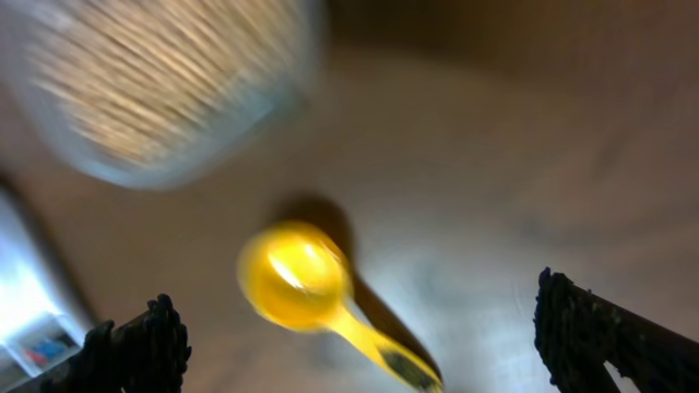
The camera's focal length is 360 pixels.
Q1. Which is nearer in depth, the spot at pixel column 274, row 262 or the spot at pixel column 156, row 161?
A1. The spot at pixel column 156, row 161.

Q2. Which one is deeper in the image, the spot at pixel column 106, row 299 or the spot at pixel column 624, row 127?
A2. The spot at pixel column 106, row 299.

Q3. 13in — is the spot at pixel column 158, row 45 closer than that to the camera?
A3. Yes.

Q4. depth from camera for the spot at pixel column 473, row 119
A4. Approximately 8.5in.

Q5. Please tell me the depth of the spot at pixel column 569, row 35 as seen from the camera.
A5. Approximately 7.8in.

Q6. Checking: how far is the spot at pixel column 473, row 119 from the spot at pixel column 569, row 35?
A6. Approximately 2.7in.

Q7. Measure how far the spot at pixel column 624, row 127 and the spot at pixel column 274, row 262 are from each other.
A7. Approximately 8.7in.

